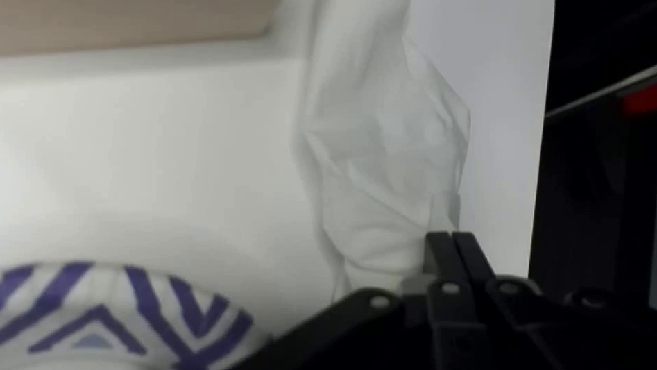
Question: Please determine how far apart the patterned plate at [81, 318] and the white napkin at [387, 153] are.
Answer: around 11.0 cm

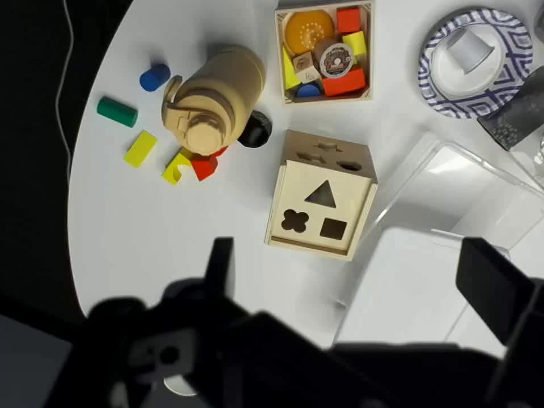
Question: Please determine how far apart the patterned plate at [428, 73] and the point at [32, 269] are.
Answer: around 197.3 cm

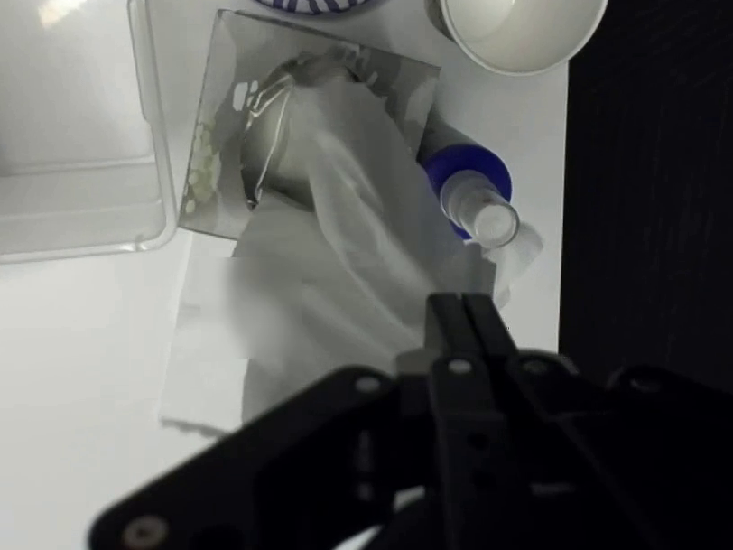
Question: Please determine how far apart the point at [155, 340] and the point at [520, 125] are.
Answer: around 31.5 cm

